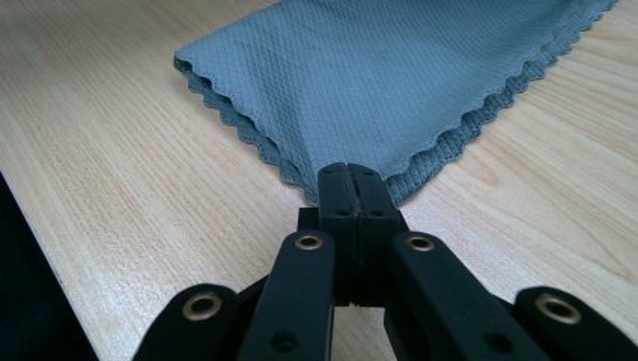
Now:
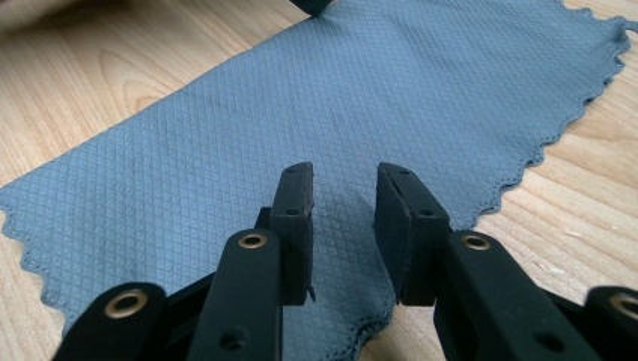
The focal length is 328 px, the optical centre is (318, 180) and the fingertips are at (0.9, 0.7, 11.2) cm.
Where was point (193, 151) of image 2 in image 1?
[312, 37]
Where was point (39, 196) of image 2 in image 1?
[213, 51]
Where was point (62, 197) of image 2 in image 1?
[229, 52]
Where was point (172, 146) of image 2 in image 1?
[298, 31]
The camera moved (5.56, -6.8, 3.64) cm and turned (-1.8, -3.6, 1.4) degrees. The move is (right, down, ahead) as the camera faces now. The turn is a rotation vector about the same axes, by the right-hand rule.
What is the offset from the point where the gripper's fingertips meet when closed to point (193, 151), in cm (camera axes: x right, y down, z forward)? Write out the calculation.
Same point in image 1: (312, 37)
Lens distortion: small
Without the rotation = (312, 37) rotated by (1.8, 3.6, -1.4) degrees = (329, 24)
Disparity in x = 329 - 193 = 136 px
Pixels from centre = 329 - 318 = 11 px
Depth = (focal length × move right - pixels from centre × move ahead) / disparity = (328 × 5.56 - 11 × 3.64) / 136 = (1823.68 - 40.04) / 136 = 1783.64 / 136 = 13.1 cm
Right of the camera = (x - centre x) × depth / focal length = (193 - 318) × 13.1 / 328 = -5.0 cm
Down from the camera = (y - centre y) × depth / focal length = (151 - 180) × 13.1 / 328 = -1.2 cm
Offset = (right, down, depth) - fingertips = (-5.0, -1.2, 13.1) - (0.9, 0.7, 11.2) = (-5.9, -1.9, 1.9) cm
Between the fingers? no
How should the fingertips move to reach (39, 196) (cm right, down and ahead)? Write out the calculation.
Same point in image 1: (213, 51)
Lens distortion: small
Without the rotation = (213, 51) rotated by (1.8, 3.6, -1.4) degrees = (231, 44)
Disparity in x = 231 - 39 = 192 px
Pixels from centre = 231 - 318 = -87 px
Depth = (focal length × move right - pixels from centre × move ahead) / disparity = (328 × 5.56 - (-87) × 3.64) / 192 = (1823.68 - (-316.68)) / 192 = 2140.36 / 192 = 11.1 cm
Right of the camera = (x - centre x) × depth / focal length = (39 - 318) × 11.1 / 328 = -9.4 cm
Down from the camera = (y - centre y) × depth / focal length = (196 - 180) × 11.1 / 328 = 0.5 cm
Offset = (right, down, depth) - fingertips = (-9.4, 0.5, 11.1) - (0.9, 0.7, 11.2) = (-10.3, -0.2, -0.1) cm
Between the fingers? no
